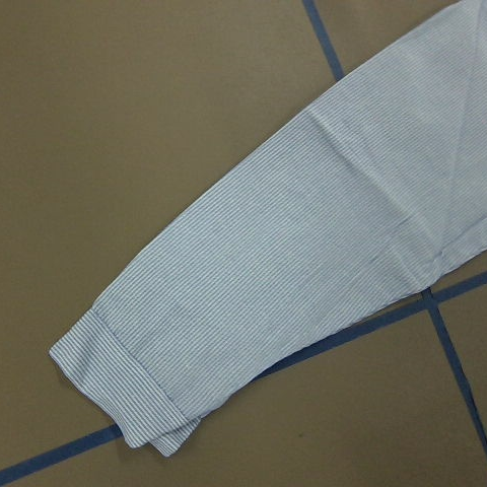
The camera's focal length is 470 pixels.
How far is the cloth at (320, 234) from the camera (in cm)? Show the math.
Real size: about 16.2 cm
Edge pixels: (261, 146), (372, 312)
Size in pixels = sqrt((372 - 261)^2 + (312 - 146)^2) = 200 px
Depth = focal length * real size / size in pixels = 470 * 16.2 / 200 = 38.1 cm
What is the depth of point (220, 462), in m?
0.35
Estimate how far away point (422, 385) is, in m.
0.38
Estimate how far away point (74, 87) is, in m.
0.37
